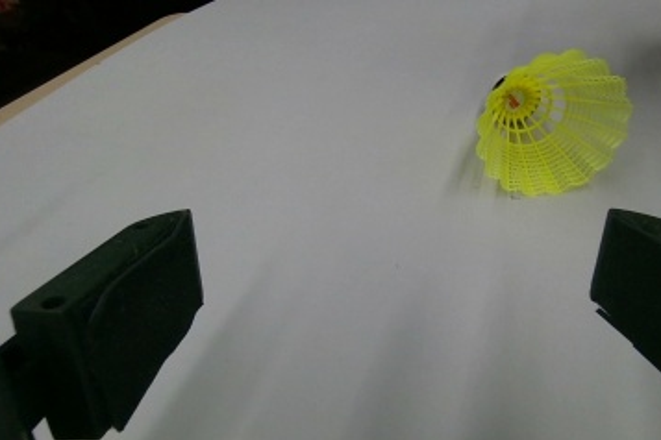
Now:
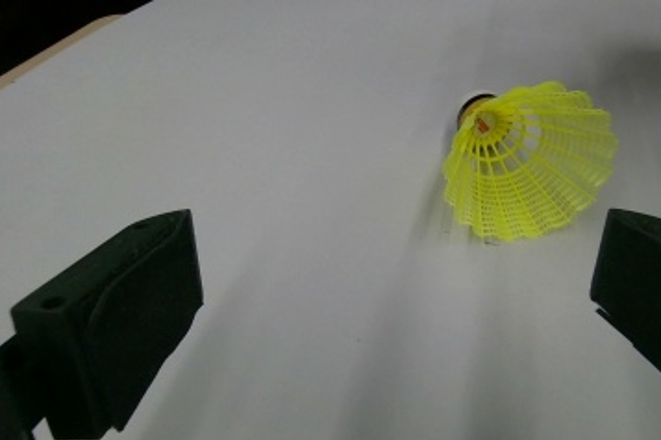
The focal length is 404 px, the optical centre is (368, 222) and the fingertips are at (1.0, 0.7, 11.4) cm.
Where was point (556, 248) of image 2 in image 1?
[574, 204]
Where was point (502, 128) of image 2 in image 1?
[531, 104]
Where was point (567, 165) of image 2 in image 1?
[587, 132]
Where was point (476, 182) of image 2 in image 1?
[505, 147]
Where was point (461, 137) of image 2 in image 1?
[494, 106]
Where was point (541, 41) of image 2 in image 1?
[573, 35]
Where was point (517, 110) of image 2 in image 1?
[544, 85]
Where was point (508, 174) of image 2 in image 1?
[534, 143]
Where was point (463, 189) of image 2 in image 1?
[493, 151]
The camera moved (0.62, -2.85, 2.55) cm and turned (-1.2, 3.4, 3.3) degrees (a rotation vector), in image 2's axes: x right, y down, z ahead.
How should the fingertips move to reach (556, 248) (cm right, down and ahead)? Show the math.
Match in image 1: (574, 204)
Lens distortion: small
Without the rotation = (574, 204) rotated by (1.2, -3.4, -3.3) degrees = (543, 185)
Disparity in y = 185 − 248 = -63 px
Pixels from centre = 185 − 222 = -37 px
Depth = (focal length × move down − pixels from centre × move ahead) ÷ disparity = (404 × (-2.85) − (-37) × 2.55) ÷ (-63) = (-1151.4 − (-94.35)) ÷ (-63) = -1057.05 ÷ (-63) = 16.8 cm
Right of the camera = (x − centre x) × depth ÷ focal length = (556 − 368) × 16.8 ÷ 404 = 7.8 cm
Down from the camera = (y − centre y) × depth ÷ focal length = (248 − 222) × 16.8 ÷ 404 = 1.1 cm
From the fingertips = (right, down, depth) − fingertips = (7.8, 1.1, 16.8) − (1.0, 0.7, 11.4) = (6.8, 0.4, 5.4) cm
Is that point where the fingertips would close? no
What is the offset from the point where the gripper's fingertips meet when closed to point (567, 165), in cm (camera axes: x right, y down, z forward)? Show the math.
Match in image 1: (587, 132)
Lens distortion: small
Without the rotation = (587, 132) rotated by (1.2, -3.4, -3.3) degrees = (552, 114)
Disparity in y = 114 − 165 = -51 px
Pixels from centre = 114 − 222 = -108 px
Depth = (focal length × move down − pixels from centre × move ahead) ÷ disparity = (404 × (-2.85) − (-108) × 2.55) ÷ (-51) = (-1151.4 − (-275.4)) ÷ (-51) = -876 ÷ (-51) = 17.2 cm
Right of the camera = (x − centre x) × depth ÷ focal length = (567 − 368) × 17.2 ÷ 404 = 8.5 cm
Down from the camera = (y − centre y) × depth ÷ focal length = (165 − 222) × 17.2 ÷ 404 = -2.4 cm
From the fingertips = (right, down, depth) − fingertips = (8.5, -2.4, 17.2) − (1.0, 0.7, 11.4) = (7.5, -3.1, 5.8) cm
Is that point where the fingertips would close? no
